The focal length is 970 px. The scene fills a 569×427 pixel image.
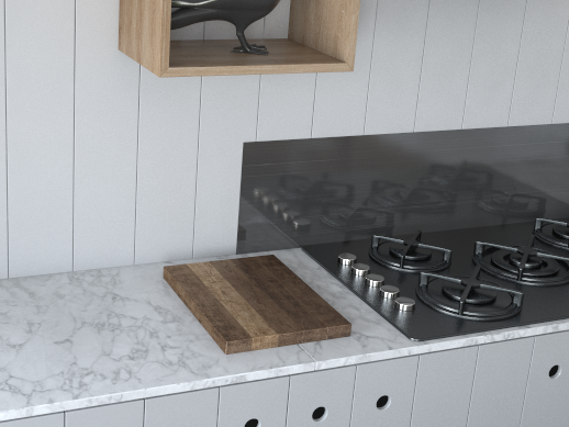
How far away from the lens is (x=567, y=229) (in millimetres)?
2770

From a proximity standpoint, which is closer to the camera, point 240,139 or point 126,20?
point 126,20

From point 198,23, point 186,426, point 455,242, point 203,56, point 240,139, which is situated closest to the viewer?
point 186,426

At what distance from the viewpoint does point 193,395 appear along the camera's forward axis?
188 cm

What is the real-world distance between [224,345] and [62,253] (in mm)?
531

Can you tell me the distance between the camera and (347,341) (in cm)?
208

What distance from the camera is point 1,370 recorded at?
1.85 meters

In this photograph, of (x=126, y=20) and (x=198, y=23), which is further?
(x=198, y=23)

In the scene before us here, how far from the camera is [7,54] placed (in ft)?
6.77

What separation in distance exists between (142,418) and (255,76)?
0.90 m

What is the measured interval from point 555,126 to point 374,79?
0.63 meters

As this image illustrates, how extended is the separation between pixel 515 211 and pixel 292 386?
114cm

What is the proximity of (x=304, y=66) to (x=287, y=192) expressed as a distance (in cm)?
51

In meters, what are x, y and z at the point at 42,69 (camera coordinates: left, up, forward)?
(0.54, 0.32, 2.11)

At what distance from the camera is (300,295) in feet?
7.25

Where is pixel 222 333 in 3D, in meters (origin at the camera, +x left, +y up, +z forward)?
(0.13, -0.25, 2.00)

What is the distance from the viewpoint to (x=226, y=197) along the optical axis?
2.42m

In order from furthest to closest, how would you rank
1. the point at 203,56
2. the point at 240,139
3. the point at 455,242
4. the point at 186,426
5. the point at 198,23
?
1. the point at 455,242
2. the point at 240,139
3. the point at 198,23
4. the point at 203,56
5. the point at 186,426

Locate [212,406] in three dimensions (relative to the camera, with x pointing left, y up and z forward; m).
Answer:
(0.14, -0.38, 1.91)

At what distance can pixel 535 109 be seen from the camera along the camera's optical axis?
275 cm

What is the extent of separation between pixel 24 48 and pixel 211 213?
626mm

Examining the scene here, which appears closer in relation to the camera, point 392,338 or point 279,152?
point 392,338

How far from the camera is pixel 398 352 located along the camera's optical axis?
2068mm
